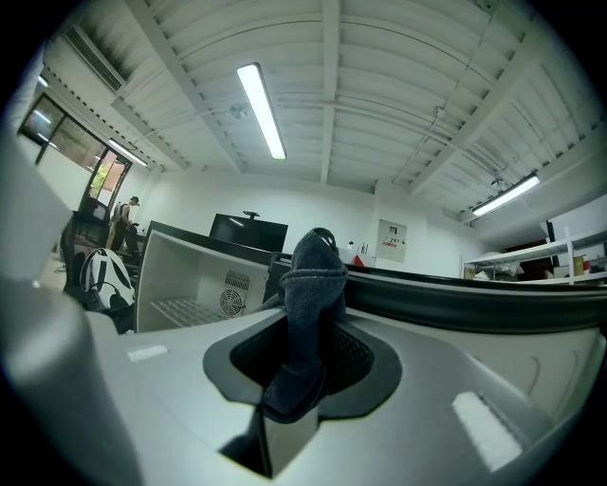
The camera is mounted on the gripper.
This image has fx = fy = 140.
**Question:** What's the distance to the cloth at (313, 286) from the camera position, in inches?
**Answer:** 3.5 in

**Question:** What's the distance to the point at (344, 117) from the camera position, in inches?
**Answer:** 52.8 in

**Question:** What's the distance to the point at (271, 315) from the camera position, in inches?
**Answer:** 3.4 in

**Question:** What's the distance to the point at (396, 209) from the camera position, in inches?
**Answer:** 83.4 in

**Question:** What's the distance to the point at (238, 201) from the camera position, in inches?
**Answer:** 100.3 in

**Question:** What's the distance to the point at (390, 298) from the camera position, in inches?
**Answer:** 3.5 in

